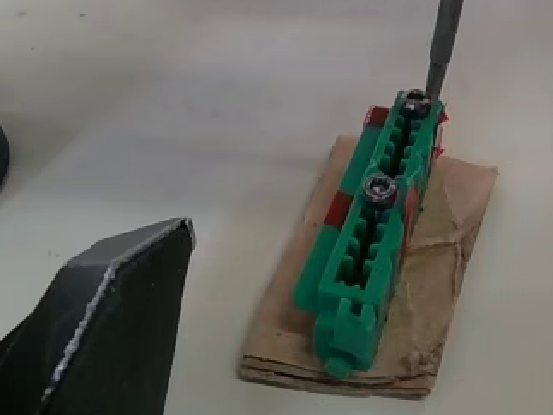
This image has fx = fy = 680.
(1) Less than 6 cm from the camera: is that where the small green-and-tan block located at (379, 239) is?
Solution: no
(2) I want the one farther from the camera, point (235, 93) or point (65, 323).
Solution: I'd go with point (235, 93).
(3) How far into the scene is point (516, 234), counting from the camera in cm?
Solution: It's roughly 11.3 cm from the lens.
(4) What's the distance from my viewpoint to point (55, 115) in cm?
Solution: Maybe 14.6 cm.
